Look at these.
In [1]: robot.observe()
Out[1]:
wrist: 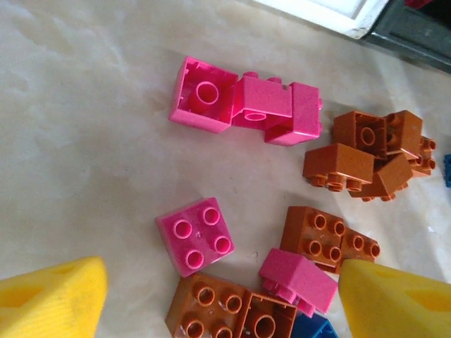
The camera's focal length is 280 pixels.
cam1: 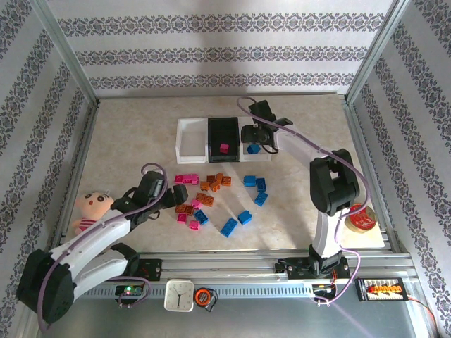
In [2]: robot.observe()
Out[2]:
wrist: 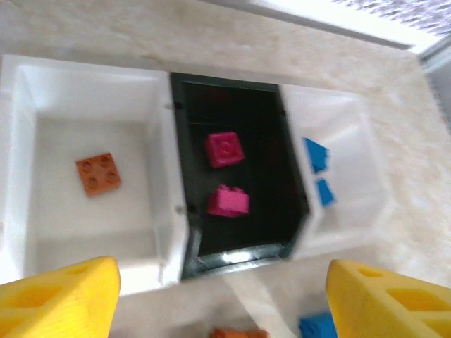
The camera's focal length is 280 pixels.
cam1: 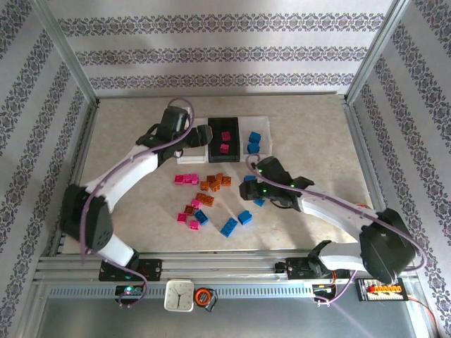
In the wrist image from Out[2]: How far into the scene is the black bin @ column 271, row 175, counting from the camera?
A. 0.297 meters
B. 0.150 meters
A

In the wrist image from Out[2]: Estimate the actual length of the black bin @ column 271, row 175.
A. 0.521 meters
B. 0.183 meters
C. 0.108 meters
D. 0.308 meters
B

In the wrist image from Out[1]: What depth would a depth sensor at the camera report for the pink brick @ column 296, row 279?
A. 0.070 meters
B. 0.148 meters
B

